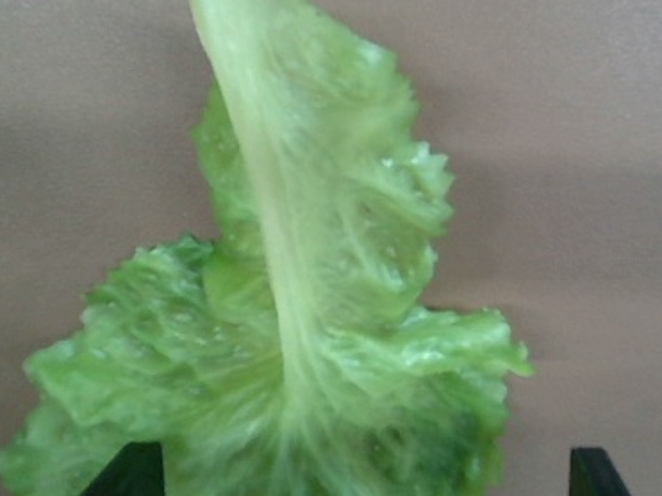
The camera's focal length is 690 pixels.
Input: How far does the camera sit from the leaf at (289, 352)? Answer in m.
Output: Its depth is about 0.142 m.
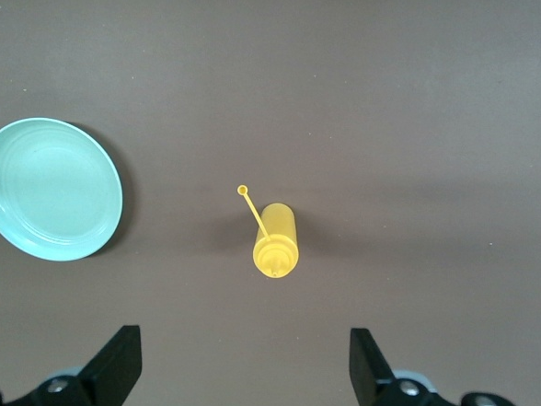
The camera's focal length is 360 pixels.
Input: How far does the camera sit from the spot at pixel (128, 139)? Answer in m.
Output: Its depth is about 0.484 m.
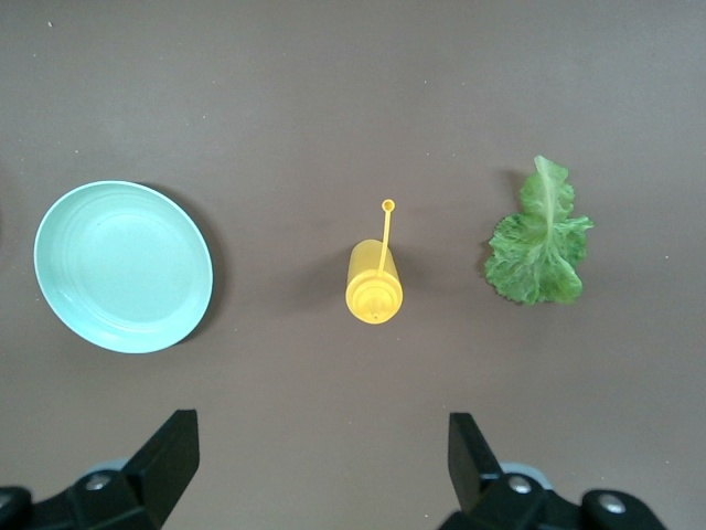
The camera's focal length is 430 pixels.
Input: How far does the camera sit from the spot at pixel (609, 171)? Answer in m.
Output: Its depth is about 0.466 m.
